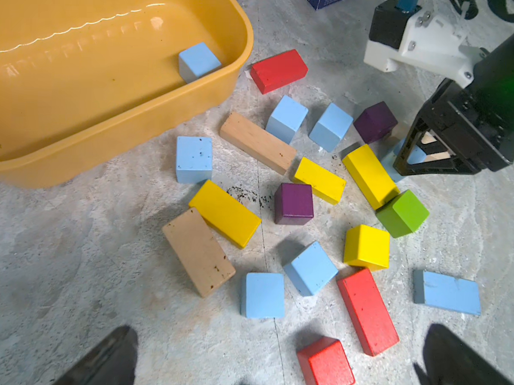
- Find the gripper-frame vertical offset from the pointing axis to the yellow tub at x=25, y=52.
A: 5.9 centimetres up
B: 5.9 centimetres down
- A: 5.9 centimetres up
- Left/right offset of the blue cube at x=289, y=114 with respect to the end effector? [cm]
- 1.0 centimetres to the right
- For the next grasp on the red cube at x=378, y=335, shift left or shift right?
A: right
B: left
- A: right
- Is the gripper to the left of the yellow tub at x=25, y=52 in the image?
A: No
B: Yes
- A: No
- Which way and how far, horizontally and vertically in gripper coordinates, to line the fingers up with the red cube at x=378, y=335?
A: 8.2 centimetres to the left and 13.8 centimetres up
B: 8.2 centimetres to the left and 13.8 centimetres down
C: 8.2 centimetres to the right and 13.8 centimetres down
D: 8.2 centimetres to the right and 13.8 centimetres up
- C: 8.2 centimetres to the right and 13.8 centimetres down
